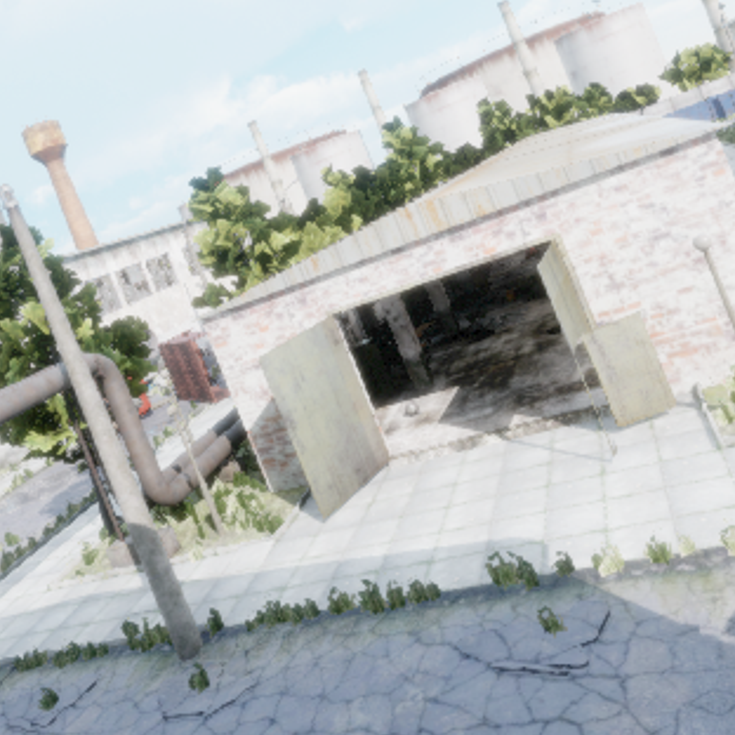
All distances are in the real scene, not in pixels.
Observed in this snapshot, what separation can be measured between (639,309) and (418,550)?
6970mm

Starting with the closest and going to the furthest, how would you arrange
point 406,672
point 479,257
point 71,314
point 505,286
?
point 406,672
point 479,257
point 71,314
point 505,286

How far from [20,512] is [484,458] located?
790 inches

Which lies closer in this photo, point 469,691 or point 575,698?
point 575,698

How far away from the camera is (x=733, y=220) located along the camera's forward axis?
1593cm

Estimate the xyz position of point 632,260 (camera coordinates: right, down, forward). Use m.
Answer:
(5.50, -2.40, 16.64)

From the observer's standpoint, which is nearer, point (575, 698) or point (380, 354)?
point (575, 698)

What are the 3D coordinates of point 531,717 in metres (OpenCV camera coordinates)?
(1.81, 3.96, 10.08)

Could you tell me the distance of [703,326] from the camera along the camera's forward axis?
16762 mm

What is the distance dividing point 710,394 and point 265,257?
62.4 feet

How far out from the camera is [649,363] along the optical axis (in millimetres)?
16202

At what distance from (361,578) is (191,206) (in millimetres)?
21951

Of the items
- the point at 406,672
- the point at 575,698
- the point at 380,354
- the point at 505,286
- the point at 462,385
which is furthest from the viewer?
the point at 505,286

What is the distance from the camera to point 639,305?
1692 cm

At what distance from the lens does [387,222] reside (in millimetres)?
17394

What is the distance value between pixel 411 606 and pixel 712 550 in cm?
451

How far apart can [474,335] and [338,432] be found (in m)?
11.3

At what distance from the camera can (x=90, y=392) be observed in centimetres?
1313

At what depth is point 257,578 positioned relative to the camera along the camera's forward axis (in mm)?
16212

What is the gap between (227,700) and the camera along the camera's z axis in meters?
12.4

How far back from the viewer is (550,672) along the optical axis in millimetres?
10576

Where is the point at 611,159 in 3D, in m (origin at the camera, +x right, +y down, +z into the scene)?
(4.96, -4.39, 15.83)

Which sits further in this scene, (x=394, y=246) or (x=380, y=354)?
(x=380, y=354)
